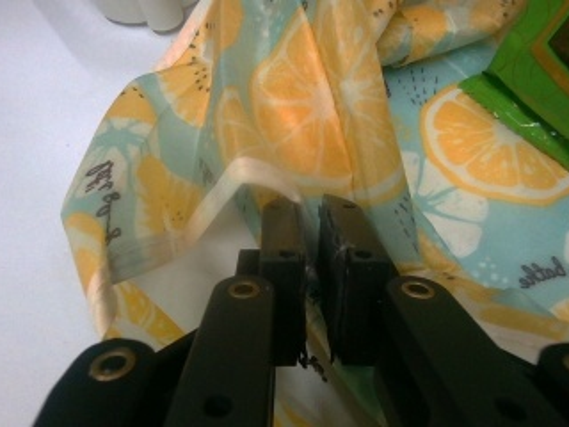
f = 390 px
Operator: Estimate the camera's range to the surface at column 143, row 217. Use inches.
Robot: 3.9 in, roughly.
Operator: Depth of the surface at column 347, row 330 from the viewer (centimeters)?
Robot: The surface at column 347, row 330 sits about 7.3 cm away.
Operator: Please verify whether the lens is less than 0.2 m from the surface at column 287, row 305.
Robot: yes
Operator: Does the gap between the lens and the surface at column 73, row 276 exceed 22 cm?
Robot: no
